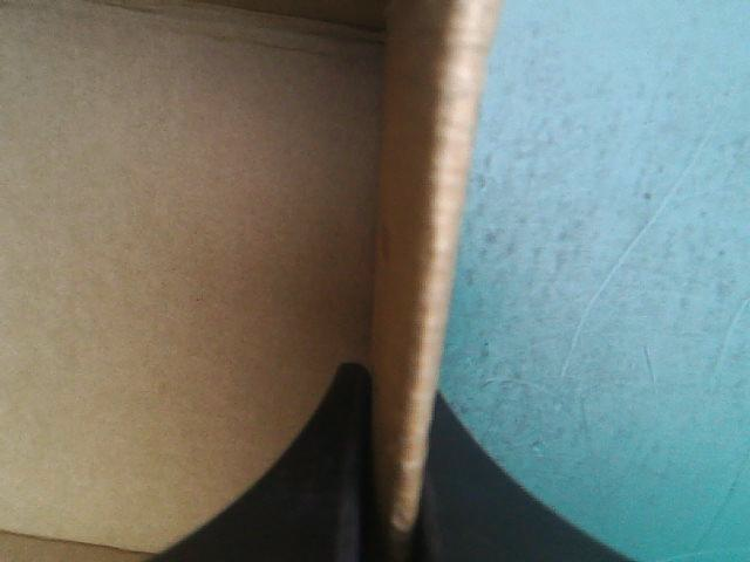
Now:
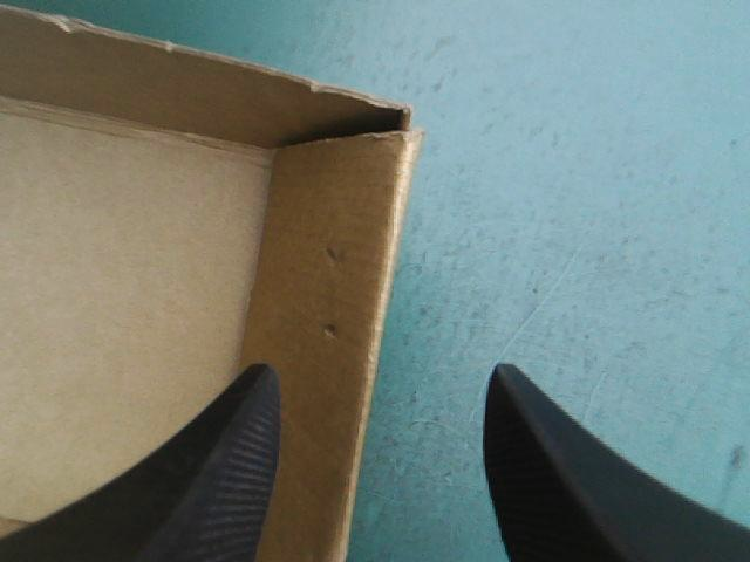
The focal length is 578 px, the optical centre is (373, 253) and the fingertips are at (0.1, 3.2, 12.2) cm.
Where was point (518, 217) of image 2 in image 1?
[620, 94]
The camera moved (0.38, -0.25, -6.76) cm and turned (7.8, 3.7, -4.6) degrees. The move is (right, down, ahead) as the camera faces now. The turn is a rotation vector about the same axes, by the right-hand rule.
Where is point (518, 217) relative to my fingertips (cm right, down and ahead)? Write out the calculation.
Same point in image 1: (620, 94)
Lens distortion: small
With the camera's turn undone = (620, 94) rotated by (-7.8, -3.7, 4.6) degrees = (580, 197)
Parallax in x = 580 - 518 = 62 px
Pixels from centre = 580 - 373 = 207 px
Depth = (focal length * move right - pixels from centre * move ahead) / parallax = (578 * 0.38 - 207 * (-6.76)) / 62 = (219.64 - (-1399.32)) / 62 = 1618.96 / 62 = 26.1 cm
Right of the camera = (x - centre x) * depth / focal length = (518 - 373) * 26.1 / 578 = 6.5 cm
Down from the camera = (y - centre y) * depth / focal length = (217 - 253) * 26.1 / 578 = -1.6 cm
Offset = (right, down, depth) - fingertips = (6.5, -1.6, 26.1) - (0.1, 3.2, 12.2) = (6.4, -4.8, 13.9) cm
If I closed now, would that point be between the fingertips? no
